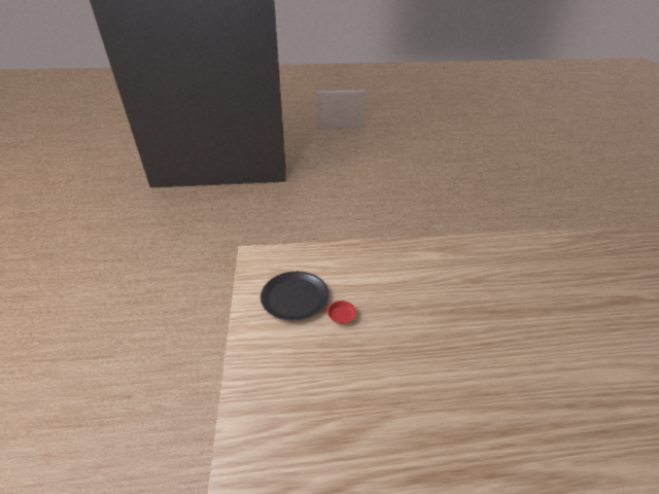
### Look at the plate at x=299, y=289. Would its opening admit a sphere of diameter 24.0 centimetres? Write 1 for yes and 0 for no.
0

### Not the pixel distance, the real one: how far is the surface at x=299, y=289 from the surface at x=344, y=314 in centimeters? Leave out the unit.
11.3

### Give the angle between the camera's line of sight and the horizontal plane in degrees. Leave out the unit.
39

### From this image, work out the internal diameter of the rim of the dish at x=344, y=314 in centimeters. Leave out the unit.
5.2

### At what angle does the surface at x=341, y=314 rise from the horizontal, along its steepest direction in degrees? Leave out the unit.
1

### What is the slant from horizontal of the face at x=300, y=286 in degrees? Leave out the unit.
0

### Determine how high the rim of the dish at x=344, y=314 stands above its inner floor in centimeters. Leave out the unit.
1.0

